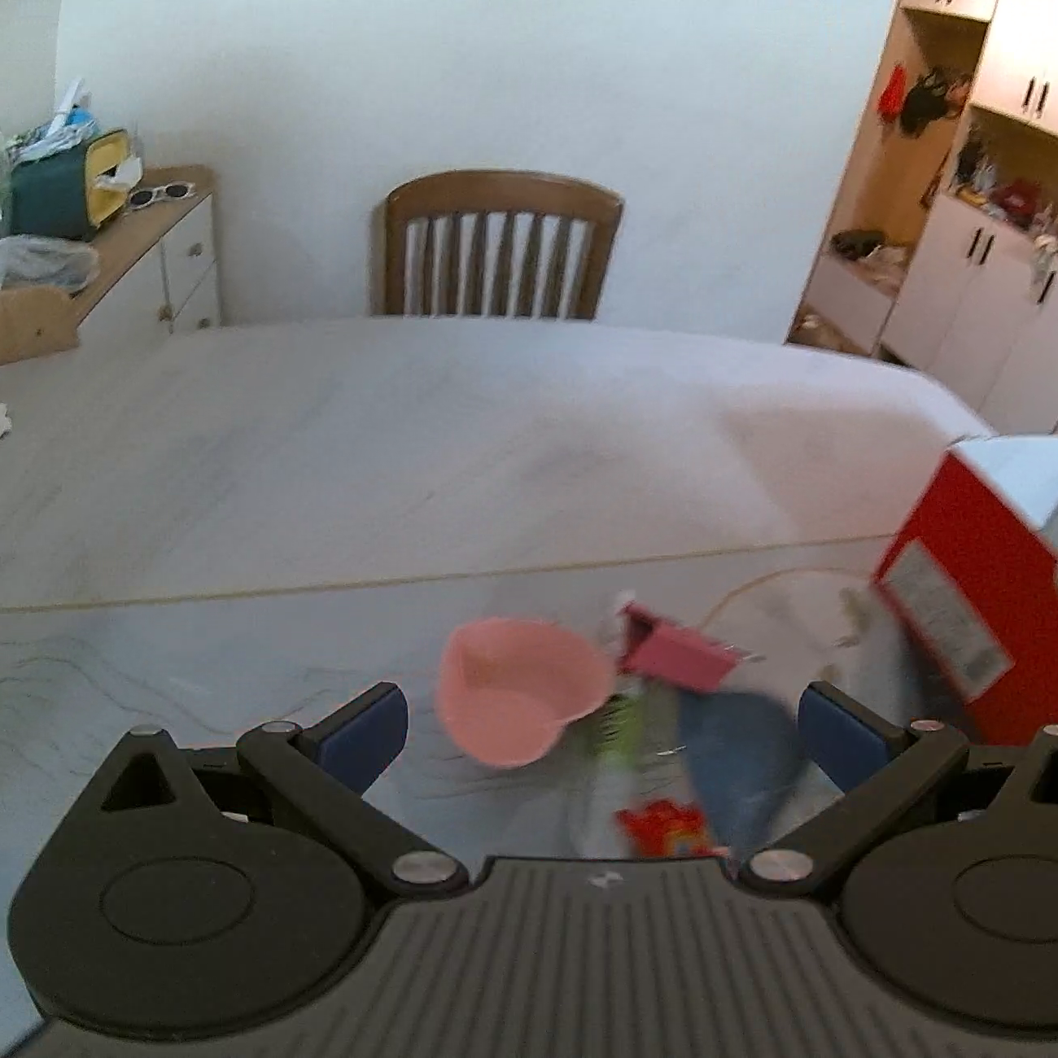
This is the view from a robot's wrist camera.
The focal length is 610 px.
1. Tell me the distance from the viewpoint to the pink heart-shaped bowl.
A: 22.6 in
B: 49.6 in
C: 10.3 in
C: 10.3 in
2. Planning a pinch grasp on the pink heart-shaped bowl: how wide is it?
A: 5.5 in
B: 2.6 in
B: 2.6 in
